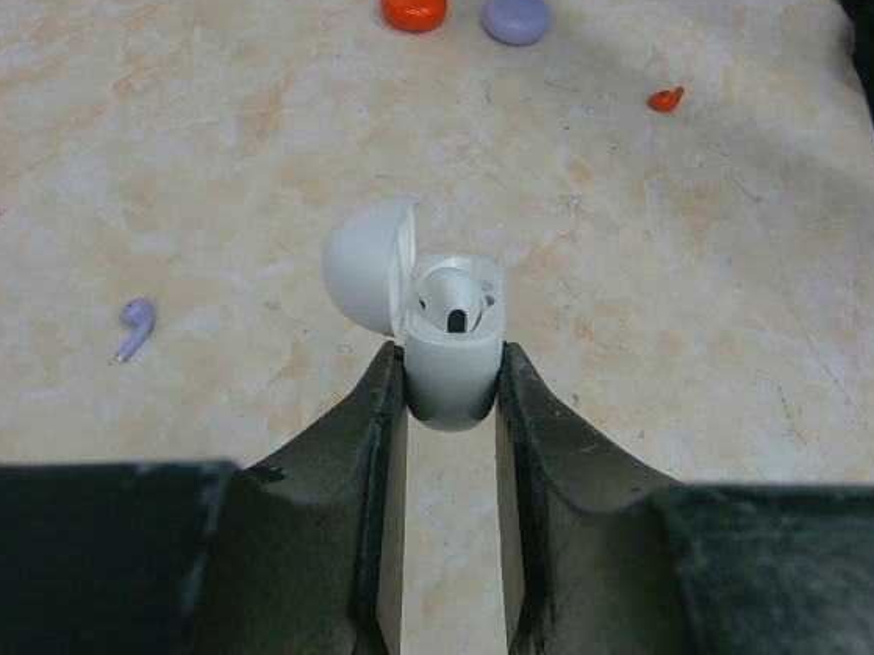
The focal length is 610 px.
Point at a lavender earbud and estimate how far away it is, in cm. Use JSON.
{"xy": [135, 324], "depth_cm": 30.6}
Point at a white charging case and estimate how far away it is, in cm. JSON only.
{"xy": [452, 350], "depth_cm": 11.5}
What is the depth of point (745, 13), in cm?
50.0
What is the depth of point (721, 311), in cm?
35.2
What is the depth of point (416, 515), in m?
0.280
